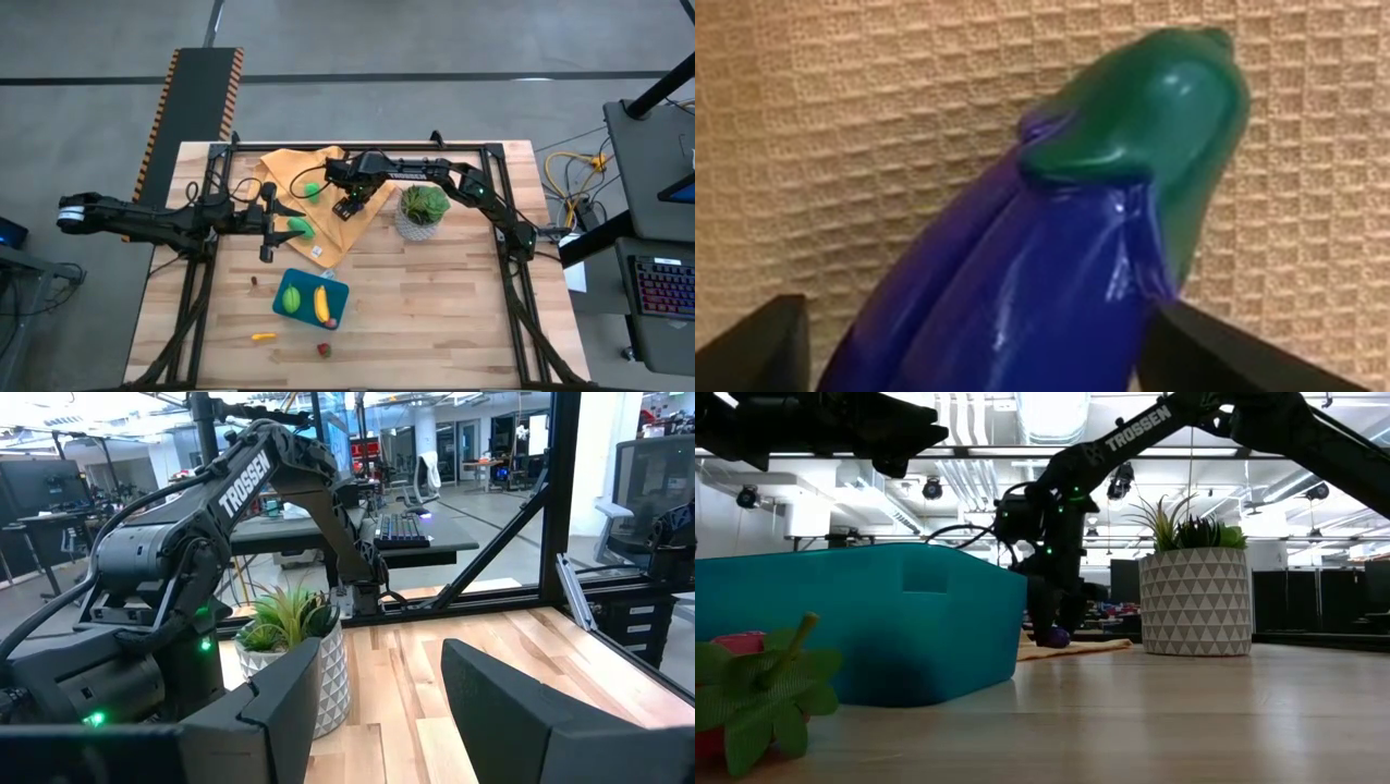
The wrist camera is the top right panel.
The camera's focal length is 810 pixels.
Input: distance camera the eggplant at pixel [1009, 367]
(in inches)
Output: 3.3 in
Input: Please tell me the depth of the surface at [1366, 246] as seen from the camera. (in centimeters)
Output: 12.0 cm
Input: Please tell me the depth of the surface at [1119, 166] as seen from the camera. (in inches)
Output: 3.5 in
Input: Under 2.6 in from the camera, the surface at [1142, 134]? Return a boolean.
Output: False
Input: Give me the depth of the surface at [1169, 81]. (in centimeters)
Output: 9.1 cm
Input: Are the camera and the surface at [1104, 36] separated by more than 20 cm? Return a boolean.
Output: False
